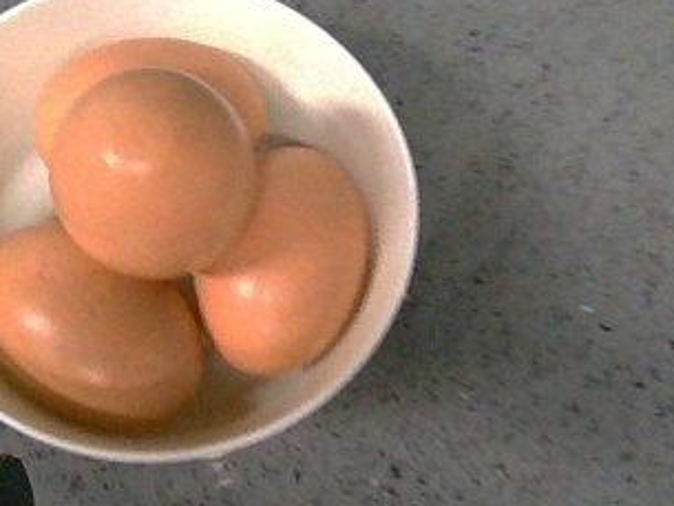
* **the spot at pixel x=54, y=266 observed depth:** 7.6 inches
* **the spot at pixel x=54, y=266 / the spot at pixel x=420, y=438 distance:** 4.1 inches
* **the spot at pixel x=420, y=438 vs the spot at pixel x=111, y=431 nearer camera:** the spot at pixel x=111, y=431
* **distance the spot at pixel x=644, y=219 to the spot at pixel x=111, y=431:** 6.5 inches
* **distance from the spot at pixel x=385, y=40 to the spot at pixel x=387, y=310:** 4.5 inches
